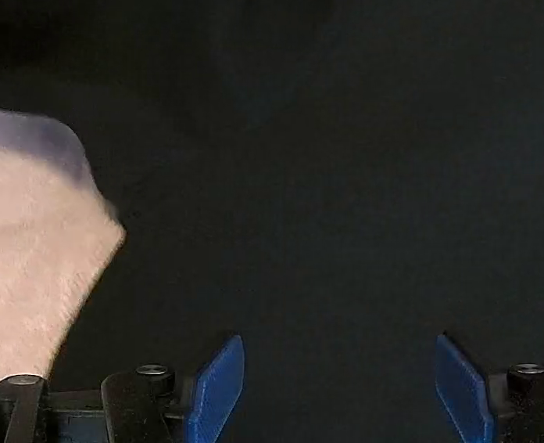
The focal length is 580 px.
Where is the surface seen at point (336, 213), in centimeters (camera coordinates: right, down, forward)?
(2.9, -0.4, 26.4)

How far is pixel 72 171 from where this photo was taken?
0.991 ft

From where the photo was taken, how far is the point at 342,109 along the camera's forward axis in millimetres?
280

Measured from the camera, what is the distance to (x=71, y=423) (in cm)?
8.7

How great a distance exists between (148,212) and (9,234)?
85mm

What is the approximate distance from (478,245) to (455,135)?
0.056 meters

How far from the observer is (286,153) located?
0.276 m

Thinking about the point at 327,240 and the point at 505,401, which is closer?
the point at 505,401

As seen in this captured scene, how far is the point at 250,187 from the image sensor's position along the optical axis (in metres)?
0.272

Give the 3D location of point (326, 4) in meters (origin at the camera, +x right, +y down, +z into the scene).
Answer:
(0.028, -0.117, 0.299)

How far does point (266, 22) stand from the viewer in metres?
0.300

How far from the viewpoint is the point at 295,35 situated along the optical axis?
11.61 inches

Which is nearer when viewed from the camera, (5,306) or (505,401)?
(505,401)

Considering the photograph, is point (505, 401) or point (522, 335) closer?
point (505, 401)

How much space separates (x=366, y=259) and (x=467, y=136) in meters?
0.079

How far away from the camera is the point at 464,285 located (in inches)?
9.61

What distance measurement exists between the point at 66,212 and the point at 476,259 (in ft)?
0.671

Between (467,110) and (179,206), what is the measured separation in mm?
148

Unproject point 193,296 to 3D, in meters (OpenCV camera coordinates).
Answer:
(-0.036, 0.033, 0.259)

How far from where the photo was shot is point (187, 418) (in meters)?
0.089

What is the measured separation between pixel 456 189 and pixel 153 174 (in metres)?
0.146
